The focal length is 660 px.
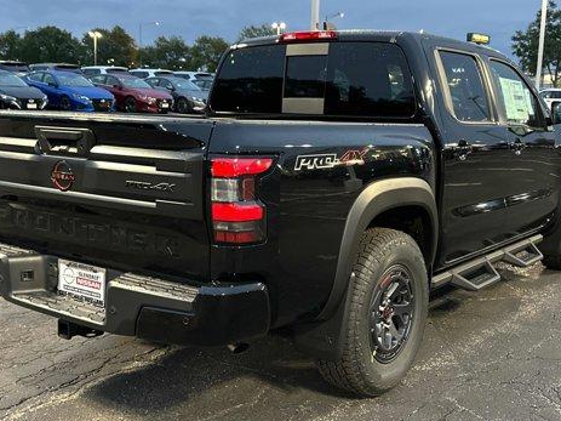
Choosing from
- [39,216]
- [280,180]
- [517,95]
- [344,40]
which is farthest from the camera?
[517,95]

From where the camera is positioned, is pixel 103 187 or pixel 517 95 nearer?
pixel 103 187

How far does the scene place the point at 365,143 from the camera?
10.4 ft

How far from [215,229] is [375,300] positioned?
1.08 metres

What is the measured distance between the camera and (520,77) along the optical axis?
505 centimetres

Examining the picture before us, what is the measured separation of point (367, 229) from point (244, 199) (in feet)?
3.20

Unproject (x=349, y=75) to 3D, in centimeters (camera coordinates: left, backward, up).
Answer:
(-43, -409, 84)

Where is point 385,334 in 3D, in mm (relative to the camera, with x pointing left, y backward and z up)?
(-554, -3487, -649)

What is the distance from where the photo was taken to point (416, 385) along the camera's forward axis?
3.62 meters

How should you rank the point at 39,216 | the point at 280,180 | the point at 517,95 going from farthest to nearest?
the point at 517,95 > the point at 39,216 > the point at 280,180

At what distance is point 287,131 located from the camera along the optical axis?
2.81 metres

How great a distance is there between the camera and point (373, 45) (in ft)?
13.0

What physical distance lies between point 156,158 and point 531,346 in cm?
279

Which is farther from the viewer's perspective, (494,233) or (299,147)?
(494,233)

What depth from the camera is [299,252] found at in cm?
286

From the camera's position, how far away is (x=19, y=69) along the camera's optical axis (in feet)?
103

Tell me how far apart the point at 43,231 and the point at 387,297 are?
5.82 ft

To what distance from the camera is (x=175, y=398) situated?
11.2 feet

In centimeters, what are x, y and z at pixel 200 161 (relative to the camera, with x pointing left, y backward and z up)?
(32, -261, 19)

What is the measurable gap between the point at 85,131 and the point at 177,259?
28.5 inches

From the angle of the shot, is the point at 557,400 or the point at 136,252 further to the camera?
the point at 557,400

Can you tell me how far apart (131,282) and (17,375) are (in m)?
1.33

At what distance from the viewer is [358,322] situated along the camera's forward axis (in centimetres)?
315
